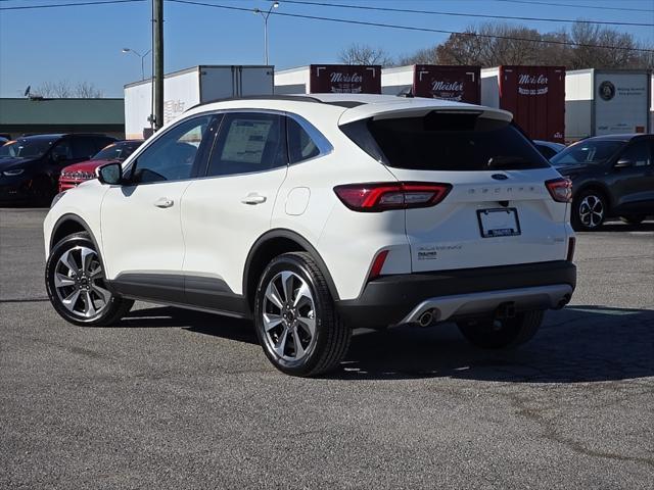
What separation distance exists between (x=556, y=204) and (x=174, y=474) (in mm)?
3273

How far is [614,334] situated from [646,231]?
10193 millimetres

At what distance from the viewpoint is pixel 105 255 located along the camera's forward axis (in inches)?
315

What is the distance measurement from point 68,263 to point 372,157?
337cm

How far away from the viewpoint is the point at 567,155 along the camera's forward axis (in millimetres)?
18312

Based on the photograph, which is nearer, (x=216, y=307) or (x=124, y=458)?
(x=124, y=458)

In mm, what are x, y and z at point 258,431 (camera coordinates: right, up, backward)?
(-356, -962, -5270)

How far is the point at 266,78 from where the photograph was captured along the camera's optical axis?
33.4m

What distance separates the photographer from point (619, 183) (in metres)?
17.2

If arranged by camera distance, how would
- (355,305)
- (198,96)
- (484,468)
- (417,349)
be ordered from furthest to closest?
(198,96)
(417,349)
(355,305)
(484,468)

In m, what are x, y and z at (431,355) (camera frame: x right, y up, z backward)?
(0.74, -0.78, -7.19)

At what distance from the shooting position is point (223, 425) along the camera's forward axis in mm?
5387

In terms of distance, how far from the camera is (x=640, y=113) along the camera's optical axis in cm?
3934

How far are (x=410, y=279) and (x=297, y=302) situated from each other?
0.81 metres

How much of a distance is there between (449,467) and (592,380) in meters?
2.05

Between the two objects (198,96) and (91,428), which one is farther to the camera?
(198,96)

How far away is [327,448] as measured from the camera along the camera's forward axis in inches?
195

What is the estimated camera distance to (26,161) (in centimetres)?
2447

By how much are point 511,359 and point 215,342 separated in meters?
2.20

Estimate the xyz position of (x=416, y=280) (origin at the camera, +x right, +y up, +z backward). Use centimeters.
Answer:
(52, -21, -595)

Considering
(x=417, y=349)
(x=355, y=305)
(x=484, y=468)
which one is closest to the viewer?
(x=484, y=468)

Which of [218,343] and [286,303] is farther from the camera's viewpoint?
[218,343]

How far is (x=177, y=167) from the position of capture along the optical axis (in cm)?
751
